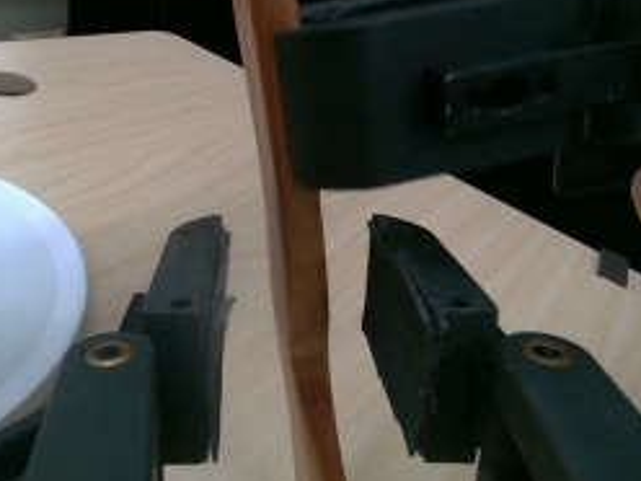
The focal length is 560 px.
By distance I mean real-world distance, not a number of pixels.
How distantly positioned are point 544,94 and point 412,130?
19 mm

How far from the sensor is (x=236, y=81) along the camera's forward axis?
1.808 ft

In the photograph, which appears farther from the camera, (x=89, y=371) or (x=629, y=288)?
(x=629, y=288)

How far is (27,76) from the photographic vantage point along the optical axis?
432mm

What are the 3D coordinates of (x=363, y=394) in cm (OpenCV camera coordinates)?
(1.8, 7.0, 26.3)

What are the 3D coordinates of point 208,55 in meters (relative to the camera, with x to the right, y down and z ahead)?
(-0.122, -0.199, 0.590)

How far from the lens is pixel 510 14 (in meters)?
0.08

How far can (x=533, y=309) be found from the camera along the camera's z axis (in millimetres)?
364

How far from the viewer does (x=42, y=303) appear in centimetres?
23.2

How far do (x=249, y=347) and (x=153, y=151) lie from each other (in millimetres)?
192

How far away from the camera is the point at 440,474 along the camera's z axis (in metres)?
0.24

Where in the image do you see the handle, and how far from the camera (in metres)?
[295,239], 0.099 metres

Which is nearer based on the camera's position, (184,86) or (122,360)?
(122,360)

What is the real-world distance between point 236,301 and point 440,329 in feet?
0.72

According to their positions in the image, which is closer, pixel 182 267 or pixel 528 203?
pixel 182 267

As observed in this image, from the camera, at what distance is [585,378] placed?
0.07 meters

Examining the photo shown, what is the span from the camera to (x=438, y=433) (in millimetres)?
83

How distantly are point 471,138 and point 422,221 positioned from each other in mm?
343
